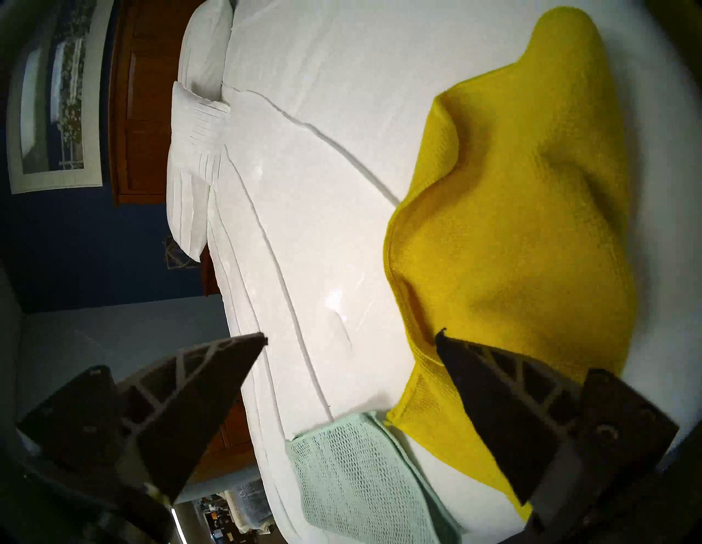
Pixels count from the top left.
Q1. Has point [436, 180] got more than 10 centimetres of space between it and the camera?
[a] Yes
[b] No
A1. [a]

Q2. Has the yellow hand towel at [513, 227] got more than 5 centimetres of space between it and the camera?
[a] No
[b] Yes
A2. [b]

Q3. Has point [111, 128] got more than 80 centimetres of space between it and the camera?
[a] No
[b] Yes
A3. [b]

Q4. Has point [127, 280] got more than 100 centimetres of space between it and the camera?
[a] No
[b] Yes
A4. [b]

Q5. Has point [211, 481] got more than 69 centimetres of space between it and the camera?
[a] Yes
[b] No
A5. [a]

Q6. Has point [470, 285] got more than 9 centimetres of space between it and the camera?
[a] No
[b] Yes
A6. [b]

